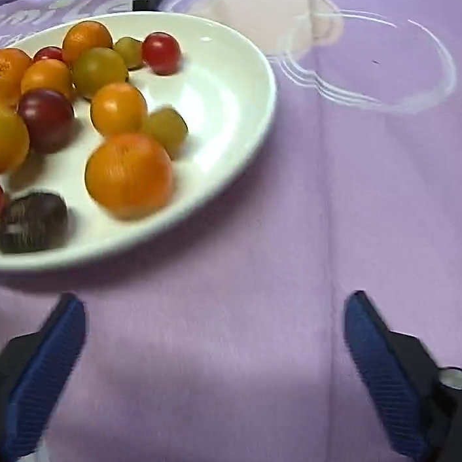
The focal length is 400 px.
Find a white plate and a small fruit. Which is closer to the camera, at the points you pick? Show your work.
White plate: pixel (222, 89), depth ≈ 26.6 cm
Small fruit: pixel (117, 106), depth ≈ 22.5 cm
Comparison: 22.5 < 26.6
Answer: small fruit
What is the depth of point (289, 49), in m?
0.299
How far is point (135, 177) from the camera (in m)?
0.182
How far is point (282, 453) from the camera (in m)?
0.130
